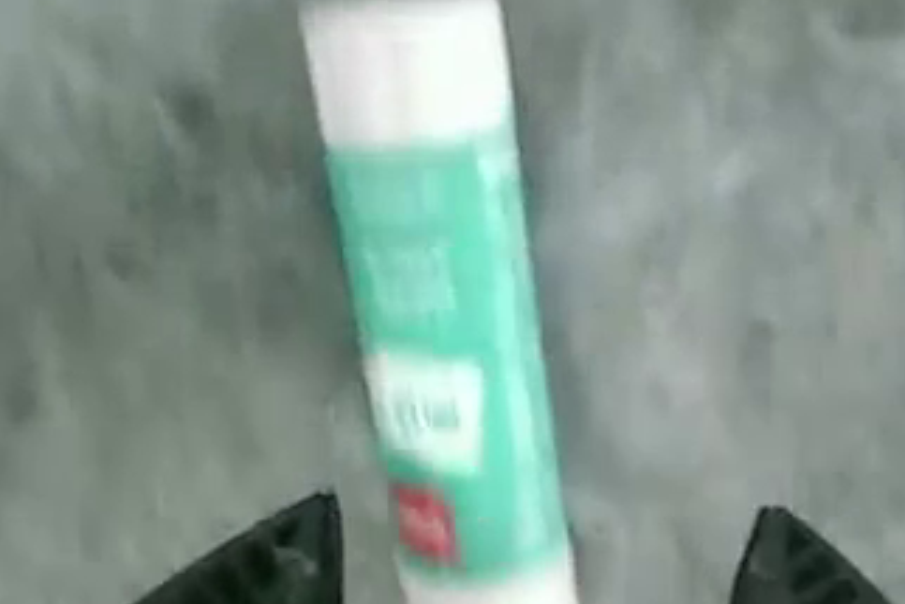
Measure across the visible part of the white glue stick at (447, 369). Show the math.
Actual size: about 1.9 cm
Edge pixels: (366, 383), (541, 353)
Size in pixels = sqrt((541 - 366)^2 + (383 - 353)^2) = 178 px
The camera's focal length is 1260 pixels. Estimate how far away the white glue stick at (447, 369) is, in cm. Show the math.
Distance = focal length * actual size / size in pixels = 1260 * 1.9 / 178 = 13.4 cm
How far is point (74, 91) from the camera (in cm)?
13.8
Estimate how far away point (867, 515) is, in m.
0.16
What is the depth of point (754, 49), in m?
0.14
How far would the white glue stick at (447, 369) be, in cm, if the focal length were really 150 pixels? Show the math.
Distance = focal length * actual size / size in pixels = 150 * 1.9 / 178 = 1.6 cm
